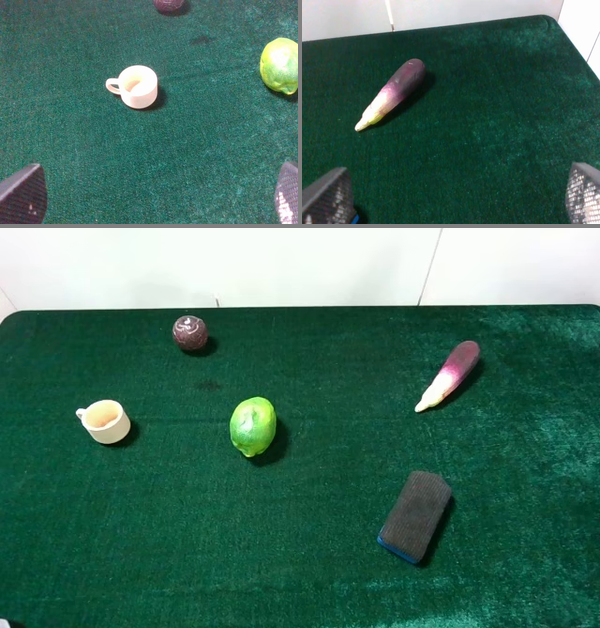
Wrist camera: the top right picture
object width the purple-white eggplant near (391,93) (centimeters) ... 4
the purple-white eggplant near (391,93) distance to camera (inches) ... 19
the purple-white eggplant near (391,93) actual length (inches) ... 6
